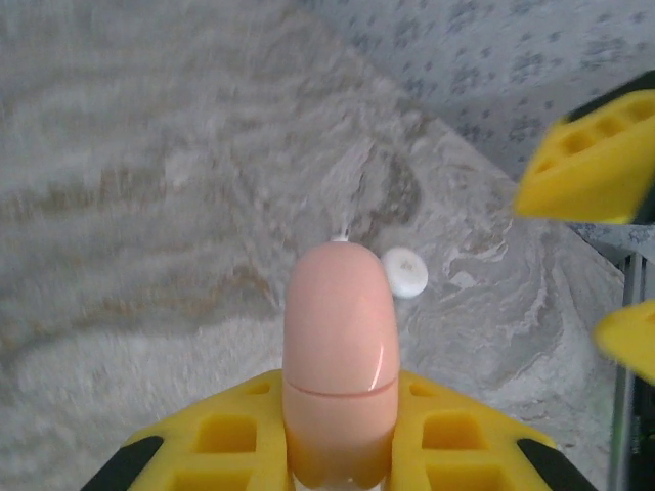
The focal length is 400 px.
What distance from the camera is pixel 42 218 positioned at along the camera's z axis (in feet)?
0.918

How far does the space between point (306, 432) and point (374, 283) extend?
2.6 cm

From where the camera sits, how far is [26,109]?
1.046 feet

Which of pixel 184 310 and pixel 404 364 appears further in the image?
pixel 404 364

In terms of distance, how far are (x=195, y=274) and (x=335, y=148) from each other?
8.67 inches

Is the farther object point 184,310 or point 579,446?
point 579,446

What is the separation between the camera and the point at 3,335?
0.236 meters

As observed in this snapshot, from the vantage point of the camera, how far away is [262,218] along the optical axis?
1.169 feet

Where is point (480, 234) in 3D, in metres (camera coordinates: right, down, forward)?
(0.173, -0.013, 0.469)

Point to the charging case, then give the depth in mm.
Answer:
[338, 327], 64 mm

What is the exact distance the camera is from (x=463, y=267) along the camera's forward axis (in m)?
0.428

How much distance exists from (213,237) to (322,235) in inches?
3.93

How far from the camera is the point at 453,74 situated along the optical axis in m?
0.607

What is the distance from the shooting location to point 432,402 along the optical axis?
72 millimetres

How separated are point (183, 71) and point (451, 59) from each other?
0.391 metres

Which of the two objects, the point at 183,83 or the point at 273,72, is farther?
the point at 273,72

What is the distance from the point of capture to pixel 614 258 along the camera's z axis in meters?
0.626

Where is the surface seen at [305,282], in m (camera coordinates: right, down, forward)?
(-0.005, 0.006, 0.070)
